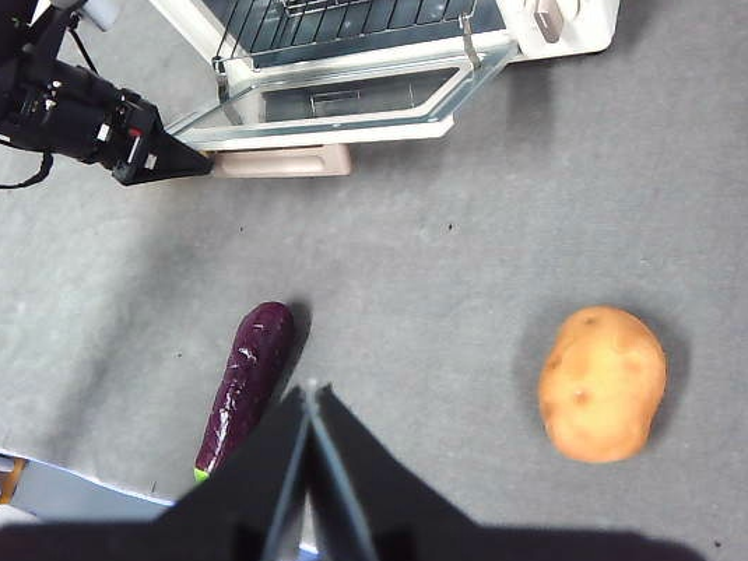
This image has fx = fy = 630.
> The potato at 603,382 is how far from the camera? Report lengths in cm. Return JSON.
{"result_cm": 34.8}
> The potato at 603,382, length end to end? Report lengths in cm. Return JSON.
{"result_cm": 9.1}
